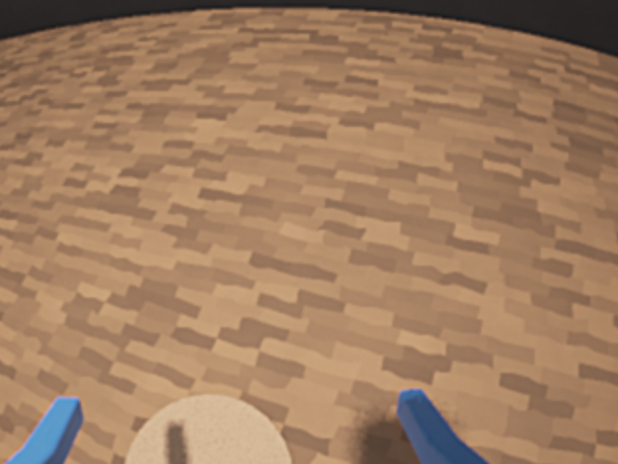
Along the viewing direction, how far away is the spot at pixel [102, 336]?
A. 4.8 inches
B. 14.3 inches
C. 9.9 inches
D. 6.9 inches

C.

Estimate depth: the spot at pixel [315, 459].
A. 14.1 inches
B. 2.5 inches
C. 4.5 inches
D. 8.0 inches

D.

Need depth of the spot at pixel [452, 104] from the camera.
A. 7.0 inches
B. 12.6 inches

B.

Estimate how far from the lens the spot at pixel [502, 193] is.
A. 20.8 inches
B. 10.8 inches

B.

What's the z-distance of the spot at pixel [26, 167] from the camera?
A. 13.9 inches
B. 22.2 inches

A.

